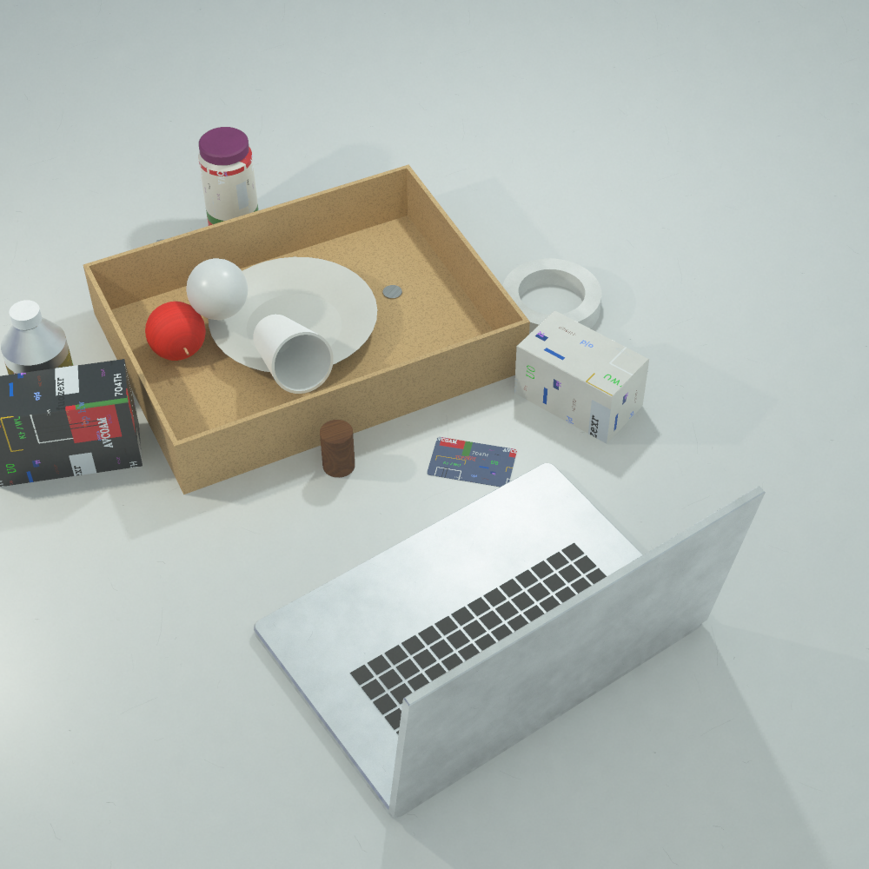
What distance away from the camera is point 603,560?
1479mm

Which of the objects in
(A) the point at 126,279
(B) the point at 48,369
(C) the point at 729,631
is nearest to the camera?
(C) the point at 729,631

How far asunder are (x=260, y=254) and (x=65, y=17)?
0.61m

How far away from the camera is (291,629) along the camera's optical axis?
4.676 ft

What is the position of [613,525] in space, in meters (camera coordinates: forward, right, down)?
(1.508, 0.178, 0.090)

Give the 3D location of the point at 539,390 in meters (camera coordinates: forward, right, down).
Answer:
(1.614, 0.112, -0.047)

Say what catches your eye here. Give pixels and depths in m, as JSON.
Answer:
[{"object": "ball", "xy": [217, 288], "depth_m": 1.620}, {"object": "coin", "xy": [392, 292], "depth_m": 1.747}]

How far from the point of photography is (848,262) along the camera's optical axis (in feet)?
5.86

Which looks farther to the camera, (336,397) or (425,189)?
(425,189)

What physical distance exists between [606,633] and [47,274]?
33.82 inches

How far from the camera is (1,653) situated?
142.3 centimetres

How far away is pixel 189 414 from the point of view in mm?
1623

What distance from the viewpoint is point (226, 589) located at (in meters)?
1.47

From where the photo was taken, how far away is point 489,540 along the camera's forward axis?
1495mm

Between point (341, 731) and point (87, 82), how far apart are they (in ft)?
3.53

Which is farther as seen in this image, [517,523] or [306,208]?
[306,208]

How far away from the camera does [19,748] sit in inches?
53.34

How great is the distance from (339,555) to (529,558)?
0.19 meters
